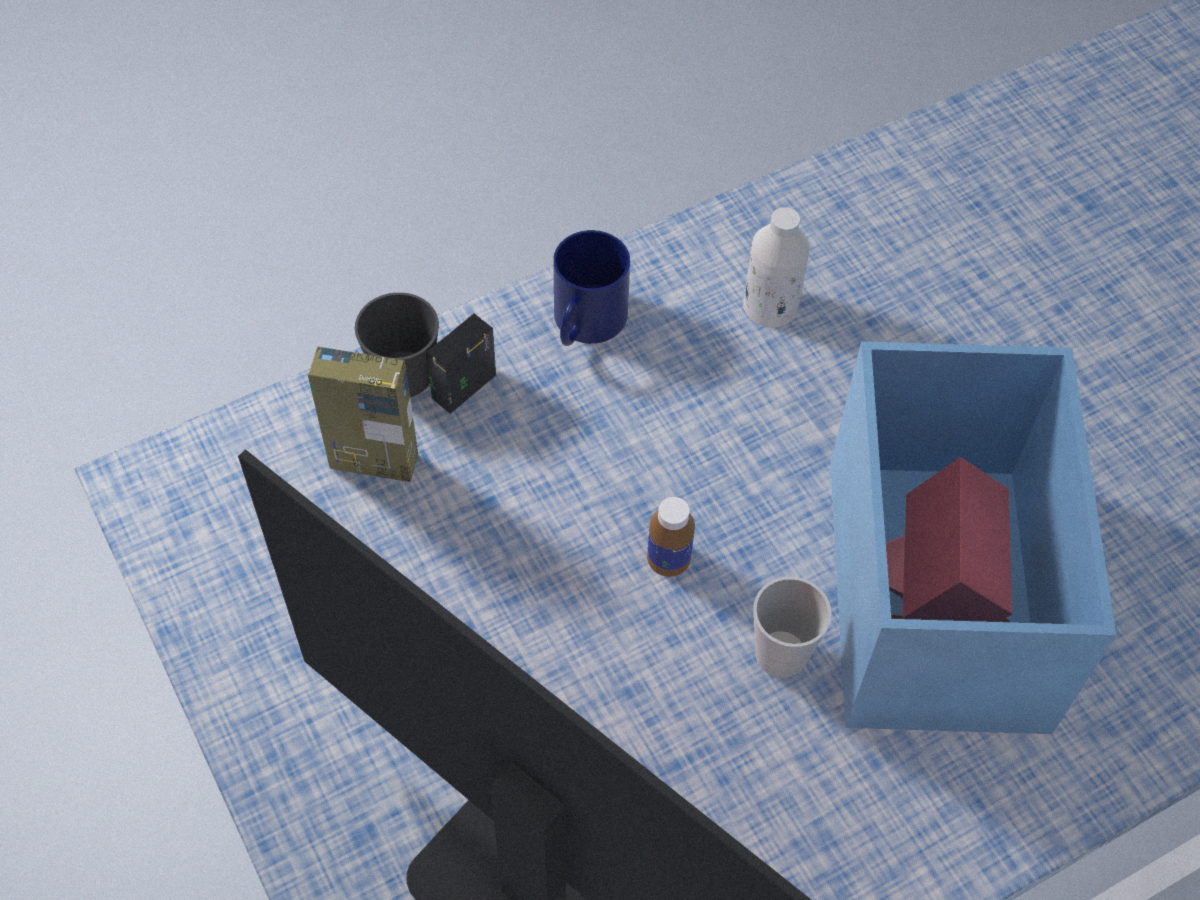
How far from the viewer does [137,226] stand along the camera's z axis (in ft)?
10.240

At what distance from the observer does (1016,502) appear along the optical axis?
5.655 ft

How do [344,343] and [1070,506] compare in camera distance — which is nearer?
[1070,506]

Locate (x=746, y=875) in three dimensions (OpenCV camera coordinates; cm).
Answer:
(9.6, 27.9, 108.4)

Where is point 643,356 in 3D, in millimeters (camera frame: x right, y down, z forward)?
(48, -103, 1823)

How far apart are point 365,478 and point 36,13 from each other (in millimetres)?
2129

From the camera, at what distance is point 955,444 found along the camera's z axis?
170.0cm

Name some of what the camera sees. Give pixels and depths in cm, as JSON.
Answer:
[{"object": "box", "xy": [364, 413], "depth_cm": 163.3}]

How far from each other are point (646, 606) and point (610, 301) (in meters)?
0.338

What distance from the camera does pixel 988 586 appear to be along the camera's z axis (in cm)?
151.1

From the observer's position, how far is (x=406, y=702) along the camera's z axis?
54.25 inches

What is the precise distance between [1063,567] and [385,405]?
663 millimetres

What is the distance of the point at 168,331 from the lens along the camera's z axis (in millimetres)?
2993

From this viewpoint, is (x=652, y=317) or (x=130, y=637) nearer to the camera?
(x=652, y=317)

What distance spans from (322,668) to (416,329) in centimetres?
43.9

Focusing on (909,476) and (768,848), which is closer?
(768,848)

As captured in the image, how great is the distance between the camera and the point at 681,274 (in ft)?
6.181

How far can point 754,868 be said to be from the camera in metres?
1.065
